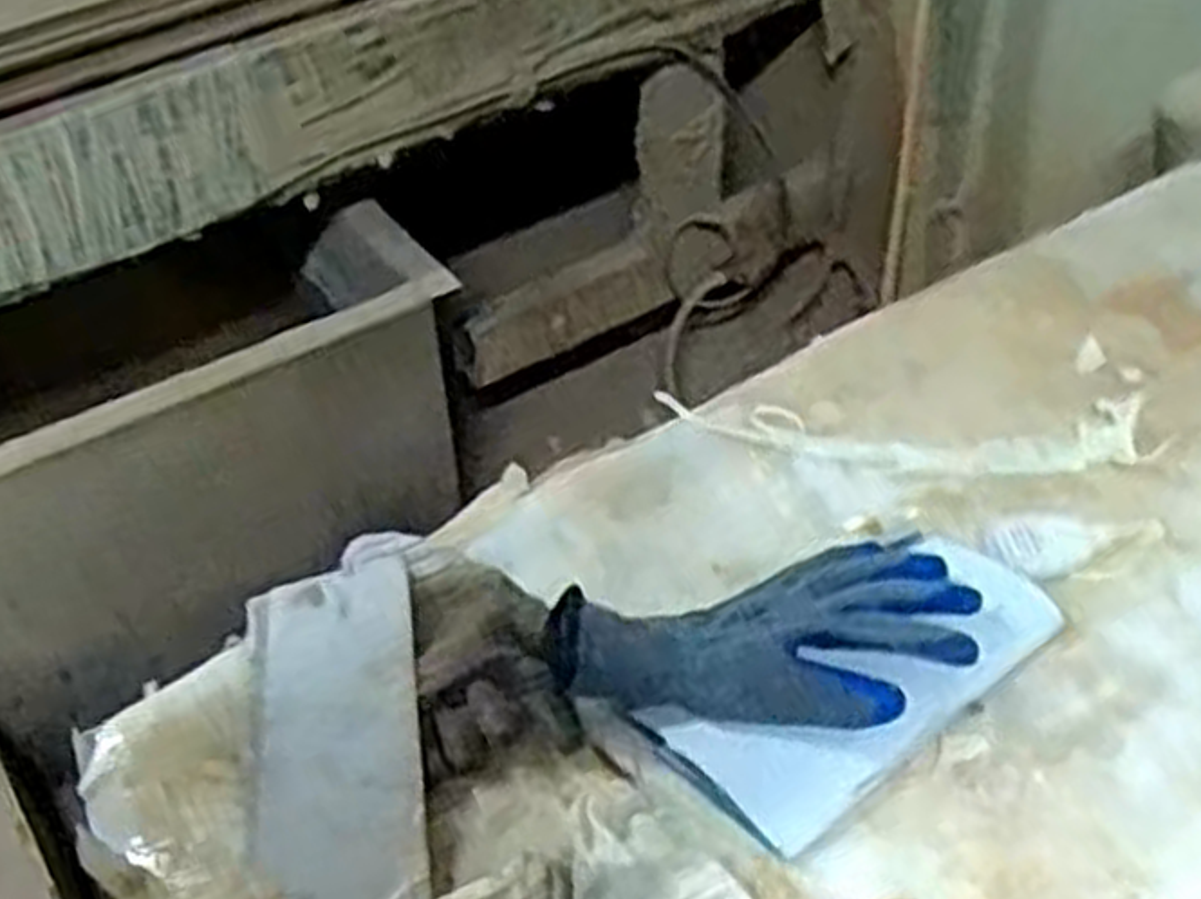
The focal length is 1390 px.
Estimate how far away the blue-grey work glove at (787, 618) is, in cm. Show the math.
Edge pixels: (552, 674), (982, 607)
True size ≈ 23.4 cm
Size in pixels = √((982 - 552)² + (674 - 607)²) = 435 px
Depth = focal length · true size / size in pixels = 1390 · 23.4 / 435 = 74.8 cm
